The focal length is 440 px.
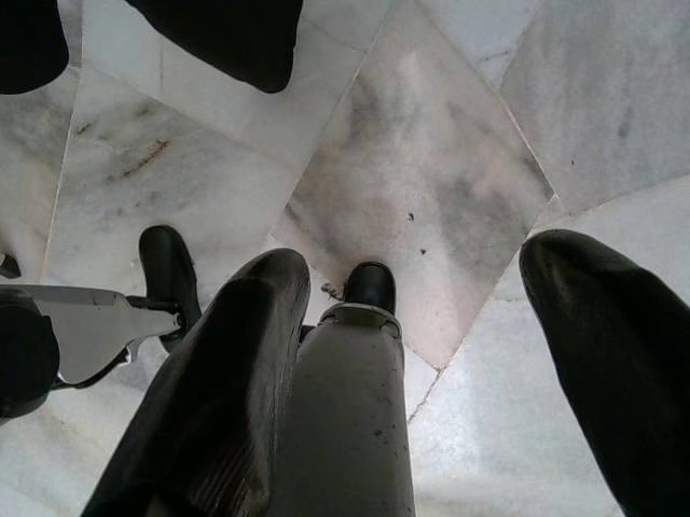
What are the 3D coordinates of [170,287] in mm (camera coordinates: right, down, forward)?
(-251, 43, 612)

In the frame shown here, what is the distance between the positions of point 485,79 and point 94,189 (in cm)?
57.0

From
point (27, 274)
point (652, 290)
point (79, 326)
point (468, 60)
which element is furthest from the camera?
point (27, 274)

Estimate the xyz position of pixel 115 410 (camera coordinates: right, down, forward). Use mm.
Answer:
(-357, 236, 661)

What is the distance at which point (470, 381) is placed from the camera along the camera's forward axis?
0.613 meters

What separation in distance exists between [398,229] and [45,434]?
0.633 m

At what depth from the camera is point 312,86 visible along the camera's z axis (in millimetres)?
586

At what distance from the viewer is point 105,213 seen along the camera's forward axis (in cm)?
62.9

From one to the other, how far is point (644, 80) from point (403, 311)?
43.4cm

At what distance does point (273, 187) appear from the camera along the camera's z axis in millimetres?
605

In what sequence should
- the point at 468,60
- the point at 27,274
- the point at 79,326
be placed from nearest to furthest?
1. the point at 79,326
2. the point at 468,60
3. the point at 27,274

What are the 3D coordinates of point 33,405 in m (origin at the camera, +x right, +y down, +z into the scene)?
(-0.235, 0.111, 0.322)

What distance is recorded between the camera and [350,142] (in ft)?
1.935

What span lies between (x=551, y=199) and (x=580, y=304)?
0.561 metres

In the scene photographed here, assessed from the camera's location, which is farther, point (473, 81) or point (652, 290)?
point (473, 81)

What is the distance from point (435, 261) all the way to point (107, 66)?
536 millimetres

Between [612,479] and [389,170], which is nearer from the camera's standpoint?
[612,479]

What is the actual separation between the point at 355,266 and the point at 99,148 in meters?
0.406

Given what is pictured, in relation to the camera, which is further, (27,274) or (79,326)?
(27,274)

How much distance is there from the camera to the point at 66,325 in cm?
36.2

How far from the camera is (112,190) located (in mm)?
624

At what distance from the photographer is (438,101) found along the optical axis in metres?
0.576

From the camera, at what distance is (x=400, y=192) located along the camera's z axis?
592mm
